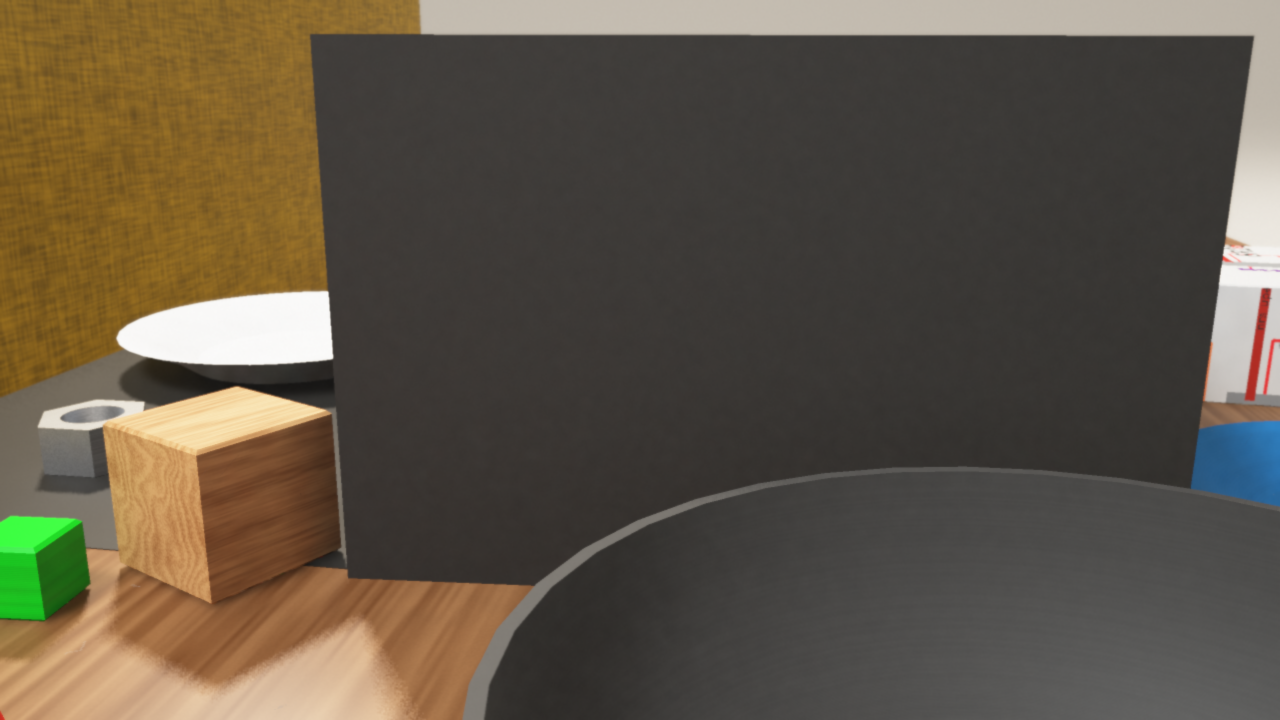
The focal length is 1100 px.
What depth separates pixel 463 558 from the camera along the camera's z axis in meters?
0.35

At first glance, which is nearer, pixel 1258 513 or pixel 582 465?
pixel 1258 513

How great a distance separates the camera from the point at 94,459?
44.1 cm

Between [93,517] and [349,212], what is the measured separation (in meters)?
0.17

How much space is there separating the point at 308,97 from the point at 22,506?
1031mm

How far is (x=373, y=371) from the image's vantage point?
339mm

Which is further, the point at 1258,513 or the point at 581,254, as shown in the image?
the point at 581,254

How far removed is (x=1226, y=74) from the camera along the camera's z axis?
29.7cm

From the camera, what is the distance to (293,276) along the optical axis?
4.381 feet

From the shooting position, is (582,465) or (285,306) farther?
(285,306)

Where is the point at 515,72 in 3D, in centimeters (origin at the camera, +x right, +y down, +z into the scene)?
(-3.5, -8.2, 31.2)

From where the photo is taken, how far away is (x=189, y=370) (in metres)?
0.60

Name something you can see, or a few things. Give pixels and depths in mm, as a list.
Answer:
- block (223, 490): 334 mm

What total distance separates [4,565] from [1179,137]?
35.8 centimetres

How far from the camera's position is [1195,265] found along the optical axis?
311 mm

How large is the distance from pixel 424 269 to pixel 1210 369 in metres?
0.41

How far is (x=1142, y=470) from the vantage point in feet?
1.07

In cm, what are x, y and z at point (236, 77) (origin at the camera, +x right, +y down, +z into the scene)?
(-43.4, -30.4, 118.2)
